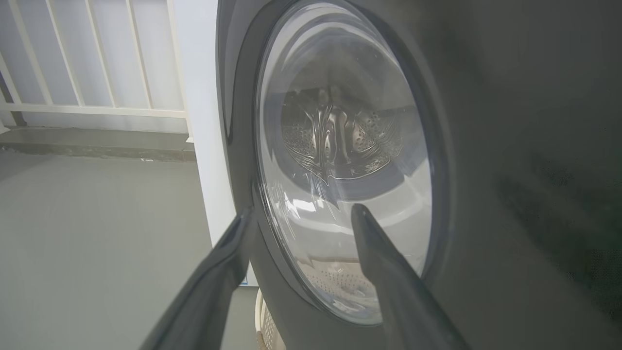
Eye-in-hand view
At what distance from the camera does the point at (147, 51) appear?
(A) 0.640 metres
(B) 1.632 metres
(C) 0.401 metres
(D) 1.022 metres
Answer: (D) 1.022 metres
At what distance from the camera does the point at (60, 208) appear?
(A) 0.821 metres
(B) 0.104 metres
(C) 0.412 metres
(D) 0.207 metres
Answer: (A) 0.821 metres
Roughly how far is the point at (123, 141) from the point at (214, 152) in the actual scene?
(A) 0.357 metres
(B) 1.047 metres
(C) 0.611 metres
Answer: (B) 1.047 metres
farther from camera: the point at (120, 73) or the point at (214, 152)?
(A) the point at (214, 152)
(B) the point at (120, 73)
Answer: (B) the point at (120, 73)
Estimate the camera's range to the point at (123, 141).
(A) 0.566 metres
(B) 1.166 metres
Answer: (B) 1.166 metres
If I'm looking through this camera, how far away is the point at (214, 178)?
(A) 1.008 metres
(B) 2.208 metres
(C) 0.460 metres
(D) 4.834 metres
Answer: (C) 0.460 metres
